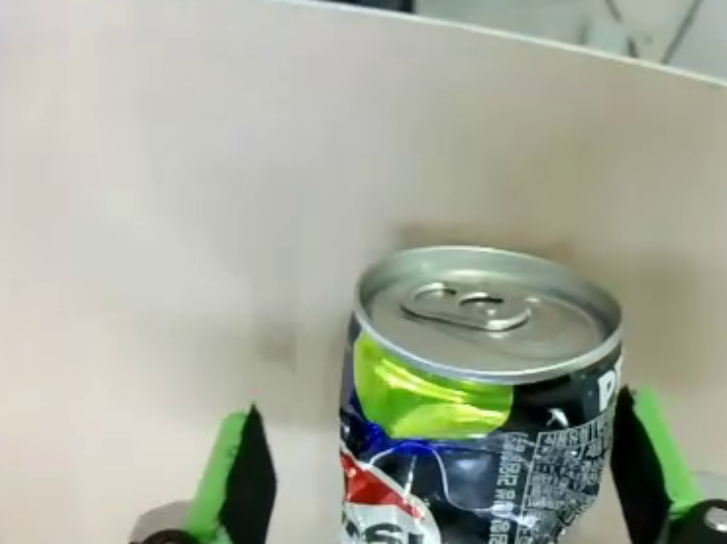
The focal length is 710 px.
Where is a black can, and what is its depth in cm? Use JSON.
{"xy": [476, 444], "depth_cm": 10.7}
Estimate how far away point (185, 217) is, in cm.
12.8
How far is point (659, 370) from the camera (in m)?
0.144
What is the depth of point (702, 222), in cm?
12.7
